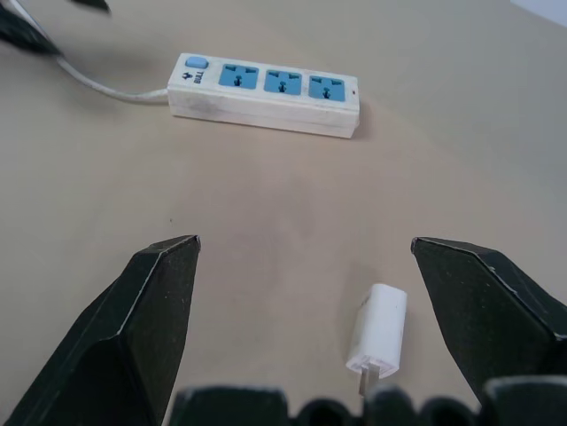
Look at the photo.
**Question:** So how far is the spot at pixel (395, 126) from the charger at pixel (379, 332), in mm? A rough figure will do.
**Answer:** 216 mm.

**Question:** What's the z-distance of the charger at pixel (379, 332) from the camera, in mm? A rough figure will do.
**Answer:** 200 mm.

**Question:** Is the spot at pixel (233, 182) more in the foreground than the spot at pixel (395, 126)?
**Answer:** Yes.

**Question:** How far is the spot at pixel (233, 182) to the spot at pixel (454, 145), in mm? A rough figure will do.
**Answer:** 215 mm.

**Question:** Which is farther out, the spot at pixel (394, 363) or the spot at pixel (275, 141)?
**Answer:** The spot at pixel (275, 141).

